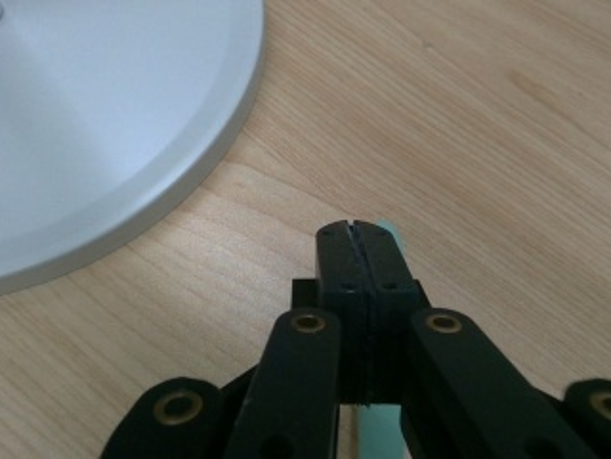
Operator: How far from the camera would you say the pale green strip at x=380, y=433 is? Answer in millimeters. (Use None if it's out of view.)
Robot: Around 95 millimetres.
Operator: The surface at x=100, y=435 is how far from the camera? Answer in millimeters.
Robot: Around 116 millimetres.
